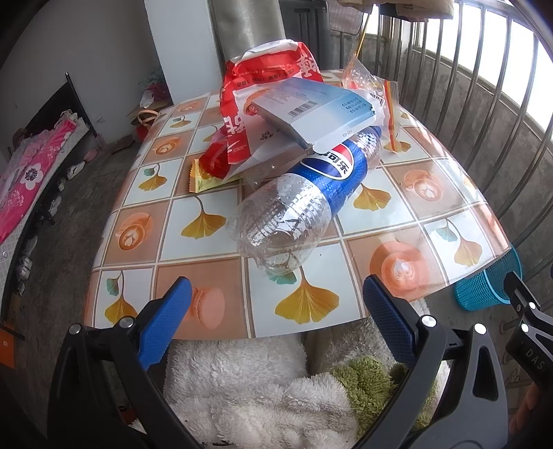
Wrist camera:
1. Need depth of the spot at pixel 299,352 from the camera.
21.6 centimeters.
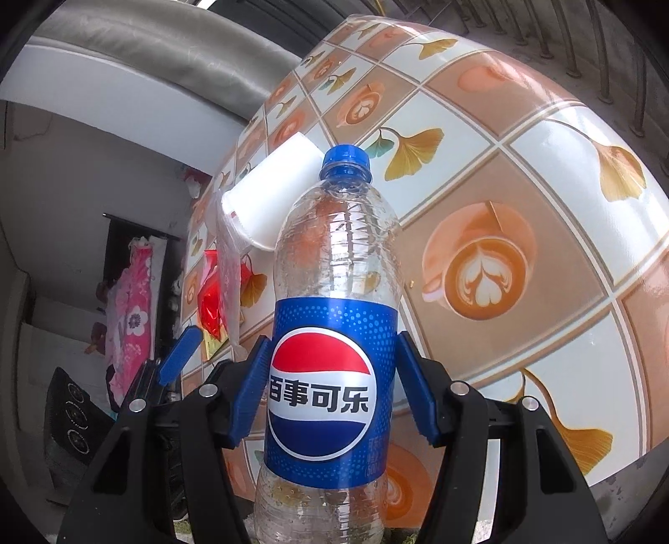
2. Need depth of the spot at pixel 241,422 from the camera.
6.6 centimeters.
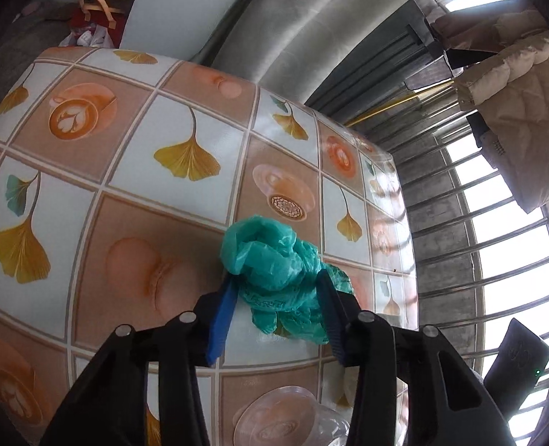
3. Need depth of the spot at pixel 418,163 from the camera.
104.2 centimeters.
